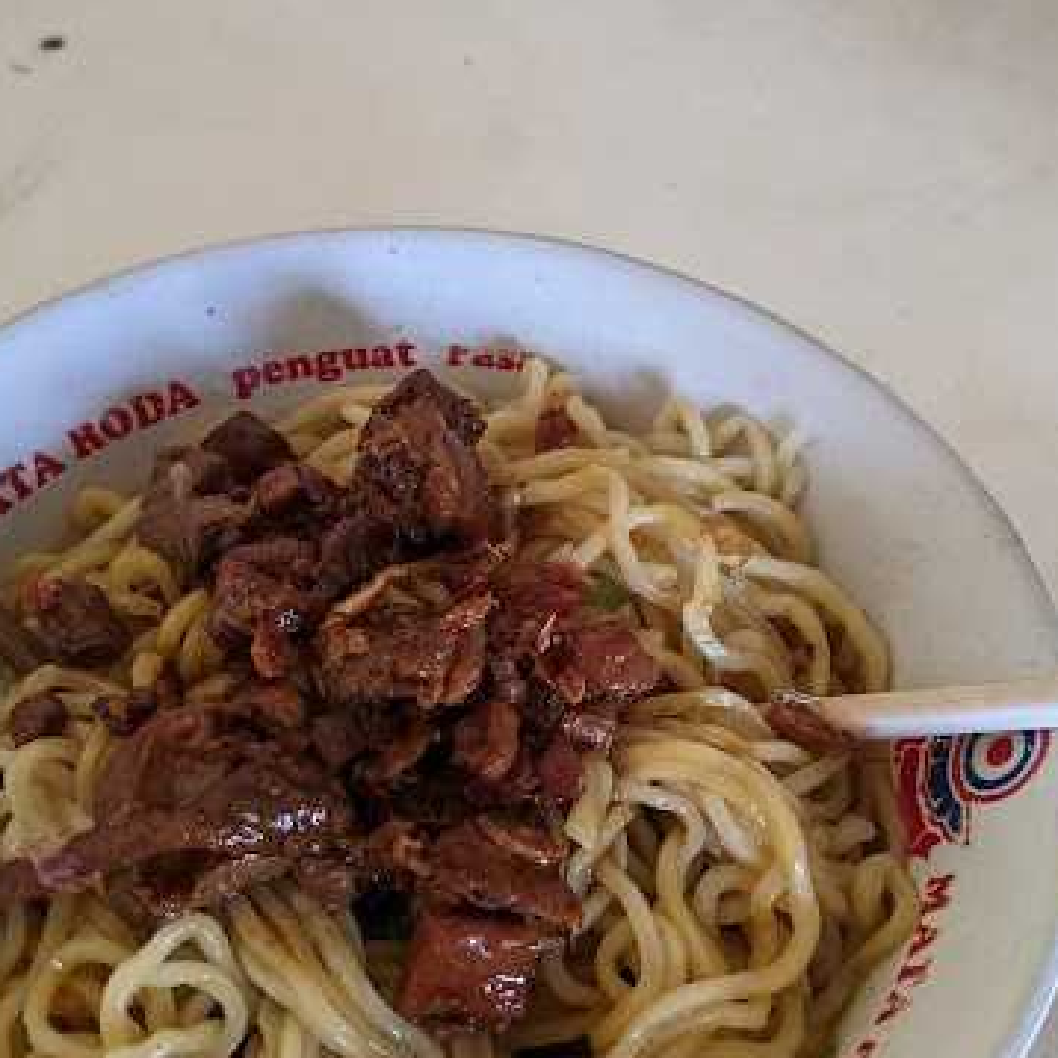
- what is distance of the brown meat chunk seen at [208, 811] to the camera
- Its depth is about 35.7 centimeters.
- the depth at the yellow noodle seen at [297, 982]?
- Maybe 36.6 centimeters.
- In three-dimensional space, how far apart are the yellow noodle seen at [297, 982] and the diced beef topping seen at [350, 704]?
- roughly 3.9 centimeters
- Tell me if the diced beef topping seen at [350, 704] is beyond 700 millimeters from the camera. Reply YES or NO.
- NO
